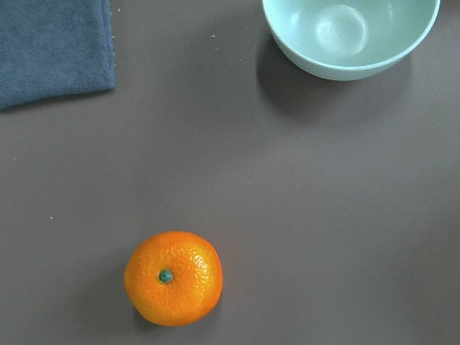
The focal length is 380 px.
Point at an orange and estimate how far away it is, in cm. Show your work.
Pixel: (174, 272)
Opposite edges: (124, 278), (222, 278)
Apparent span = 222 - 124 = 98 px
Real span: about 7.1 cm
Depth = focal length * real span / apparent span = 380 * 7.1 / 98 = 27.5 cm
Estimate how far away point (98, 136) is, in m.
0.350
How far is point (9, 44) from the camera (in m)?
0.359
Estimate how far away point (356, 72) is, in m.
0.287
